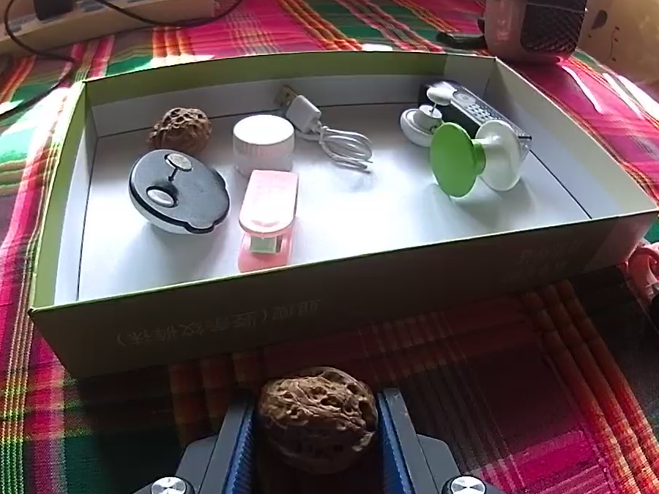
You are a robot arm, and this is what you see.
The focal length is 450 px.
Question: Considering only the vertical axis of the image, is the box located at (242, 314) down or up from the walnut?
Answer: up

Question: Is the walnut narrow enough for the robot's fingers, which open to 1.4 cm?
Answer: no

